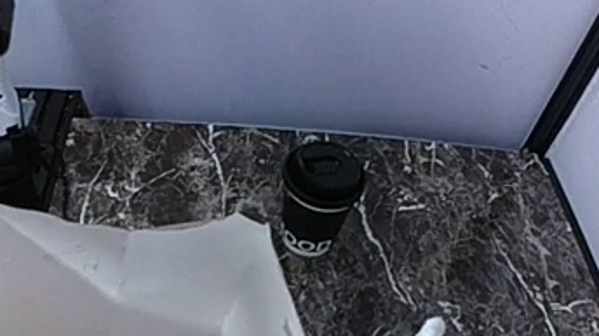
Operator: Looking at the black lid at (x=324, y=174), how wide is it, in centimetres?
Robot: About 8.1 centimetres, judging by the image.
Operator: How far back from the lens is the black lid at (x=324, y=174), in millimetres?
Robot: Roughly 602 millimetres from the viewpoint.
